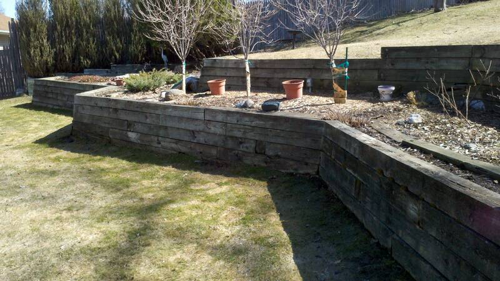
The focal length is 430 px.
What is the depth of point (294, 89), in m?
6.488
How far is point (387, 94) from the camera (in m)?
5.906
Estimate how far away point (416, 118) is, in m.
4.785
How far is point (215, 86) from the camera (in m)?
7.410
